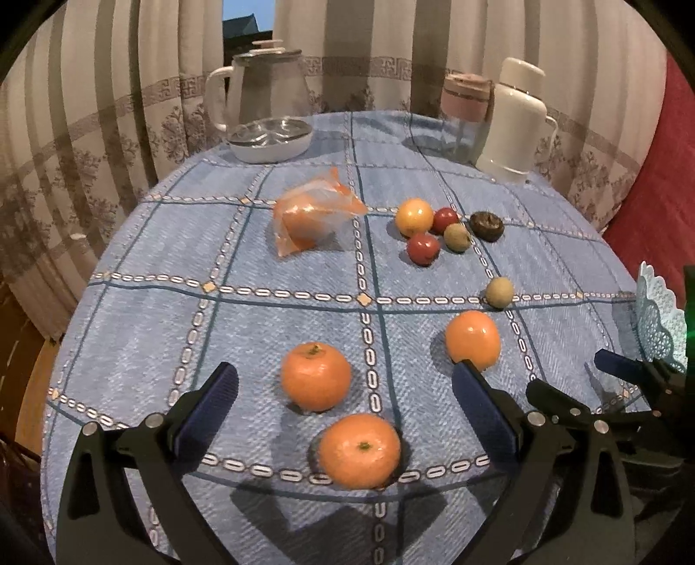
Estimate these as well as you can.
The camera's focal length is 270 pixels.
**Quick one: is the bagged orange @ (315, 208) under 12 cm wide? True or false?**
True

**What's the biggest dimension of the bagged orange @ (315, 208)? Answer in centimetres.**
7.8

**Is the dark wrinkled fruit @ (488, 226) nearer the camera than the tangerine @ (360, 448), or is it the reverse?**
tangerine

